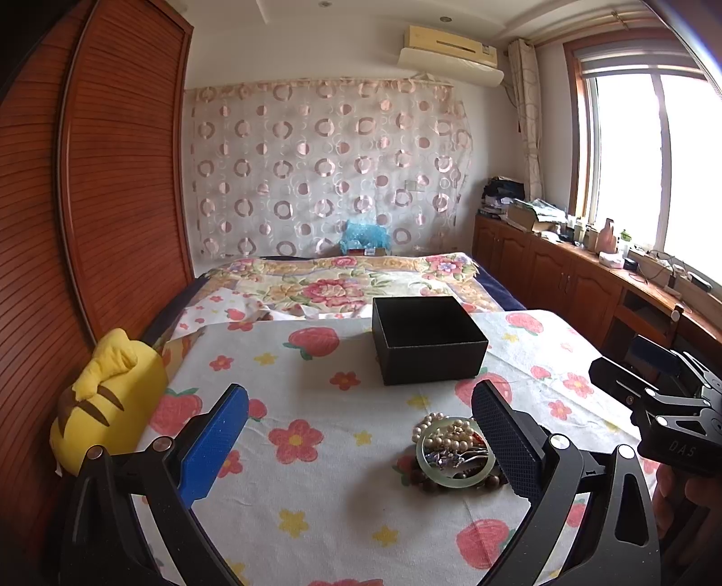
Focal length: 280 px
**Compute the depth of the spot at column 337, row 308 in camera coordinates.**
The distance from the camera to the spot at column 337, row 308 is 1078 mm.

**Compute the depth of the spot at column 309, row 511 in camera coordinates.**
The camera depth at the spot at column 309, row 511 is 181 mm.

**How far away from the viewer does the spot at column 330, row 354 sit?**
The spot at column 330, row 354 is at a depth of 380 mm.

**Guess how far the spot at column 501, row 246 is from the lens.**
The camera is separated from the spot at column 501, row 246 by 1903 mm.

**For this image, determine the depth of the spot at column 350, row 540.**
From the lens, the spot at column 350, row 540 is about 159 mm away.

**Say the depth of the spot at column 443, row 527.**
The camera depth at the spot at column 443, row 527 is 166 mm.

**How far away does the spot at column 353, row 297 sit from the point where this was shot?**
From the lens, the spot at column 353, row 297 is about 1171 mm away.

